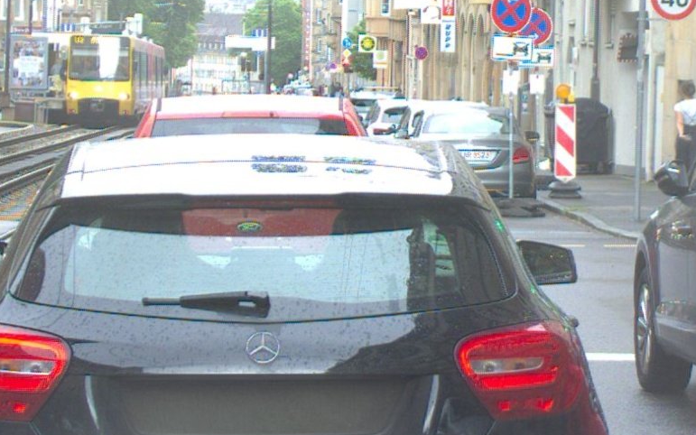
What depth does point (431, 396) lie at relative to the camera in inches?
290

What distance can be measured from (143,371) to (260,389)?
28 cm

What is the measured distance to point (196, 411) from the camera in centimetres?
731

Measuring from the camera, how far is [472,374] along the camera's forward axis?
7.37 metres

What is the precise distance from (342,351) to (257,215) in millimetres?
437

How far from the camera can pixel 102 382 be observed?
7362mm

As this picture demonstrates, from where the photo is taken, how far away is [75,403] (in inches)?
288

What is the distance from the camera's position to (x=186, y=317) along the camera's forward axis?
7362 mm

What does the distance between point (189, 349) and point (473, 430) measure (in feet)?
2.31

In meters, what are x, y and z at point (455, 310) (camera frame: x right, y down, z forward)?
(0.26, 0.22, 7.38)

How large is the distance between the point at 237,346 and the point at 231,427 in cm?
19

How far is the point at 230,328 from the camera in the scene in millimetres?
7350

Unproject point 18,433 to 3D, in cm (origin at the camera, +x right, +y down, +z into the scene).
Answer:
(-79, 51, 739)

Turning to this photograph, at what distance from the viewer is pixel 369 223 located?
751 cm

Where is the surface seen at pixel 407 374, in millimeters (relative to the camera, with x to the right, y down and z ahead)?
(143, 372, 7401)

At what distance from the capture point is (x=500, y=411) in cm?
743
